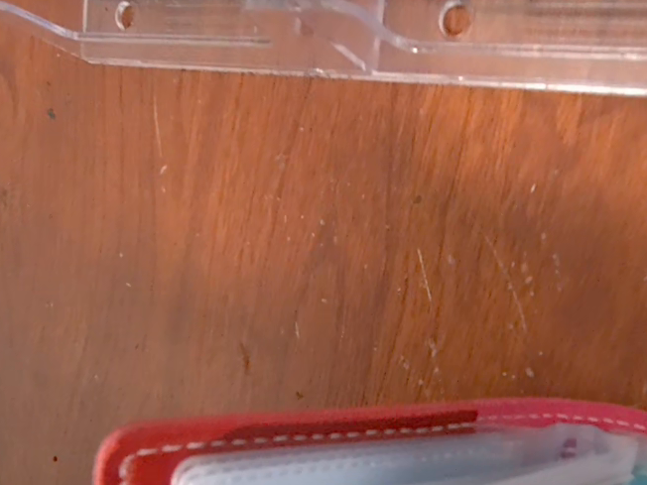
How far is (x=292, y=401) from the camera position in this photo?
0.545 feet

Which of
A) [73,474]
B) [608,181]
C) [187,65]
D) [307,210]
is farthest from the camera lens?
[73,474]

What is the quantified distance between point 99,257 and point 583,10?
5.83 inches

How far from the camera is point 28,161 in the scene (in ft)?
0.75

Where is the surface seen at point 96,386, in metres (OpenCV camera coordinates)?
(-0.065, 0.041, 0.210)

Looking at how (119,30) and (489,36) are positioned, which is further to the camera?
(119,30)

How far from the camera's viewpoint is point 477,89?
136mm

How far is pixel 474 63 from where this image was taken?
0.441ft

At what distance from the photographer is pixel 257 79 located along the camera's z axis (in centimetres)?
17.2

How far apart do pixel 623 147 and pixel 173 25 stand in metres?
0.12

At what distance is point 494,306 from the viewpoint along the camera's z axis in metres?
0.13

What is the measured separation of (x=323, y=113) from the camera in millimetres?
160

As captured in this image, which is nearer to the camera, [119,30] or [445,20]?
[445,20]

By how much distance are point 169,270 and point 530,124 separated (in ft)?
0.35

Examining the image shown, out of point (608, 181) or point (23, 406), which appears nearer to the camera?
point (608, 181)

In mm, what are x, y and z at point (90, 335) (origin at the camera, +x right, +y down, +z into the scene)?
(-66, 27, 211)

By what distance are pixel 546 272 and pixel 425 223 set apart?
0.03 meters

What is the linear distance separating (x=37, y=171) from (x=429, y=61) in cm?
13.8

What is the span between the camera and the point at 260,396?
172 millimetres

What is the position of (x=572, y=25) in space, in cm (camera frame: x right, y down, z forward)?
(4.7, -3.8, 12.3)

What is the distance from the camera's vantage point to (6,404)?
238mm

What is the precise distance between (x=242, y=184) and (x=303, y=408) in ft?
0.18

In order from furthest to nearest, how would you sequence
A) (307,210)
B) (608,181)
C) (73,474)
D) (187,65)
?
1. (73,474)
2. (187,65)
3. (307,210)
4. (608,181)
